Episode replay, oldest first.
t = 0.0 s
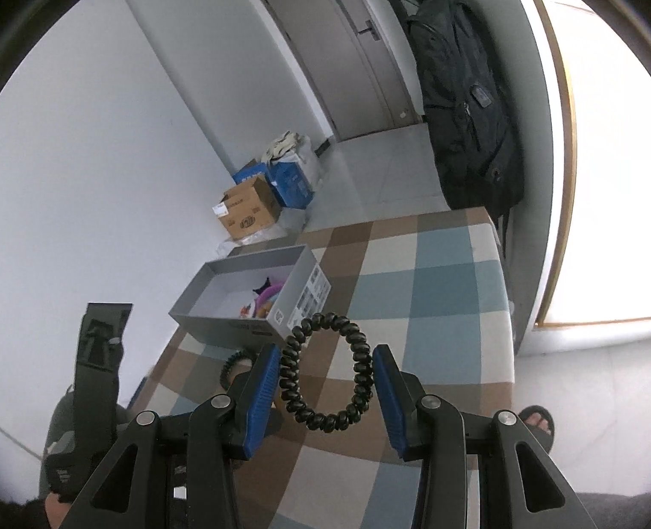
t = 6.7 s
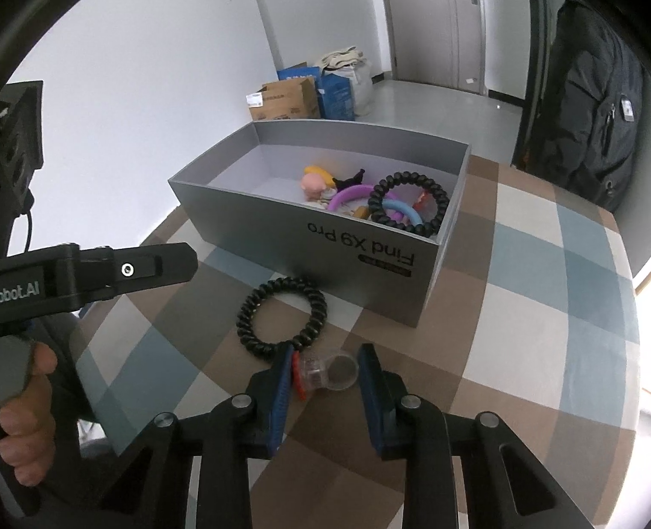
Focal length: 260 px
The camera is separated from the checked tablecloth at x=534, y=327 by 0.11 m.
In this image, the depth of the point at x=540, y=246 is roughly 0.15 m.
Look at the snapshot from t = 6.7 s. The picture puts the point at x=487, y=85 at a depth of 1.52 m.
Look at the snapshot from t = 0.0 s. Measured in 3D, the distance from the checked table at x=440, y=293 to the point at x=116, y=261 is 1.13 m.
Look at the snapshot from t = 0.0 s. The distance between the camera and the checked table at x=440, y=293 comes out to 0.22 m.
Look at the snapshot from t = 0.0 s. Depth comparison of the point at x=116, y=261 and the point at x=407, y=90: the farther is the point at x=407, y=90.
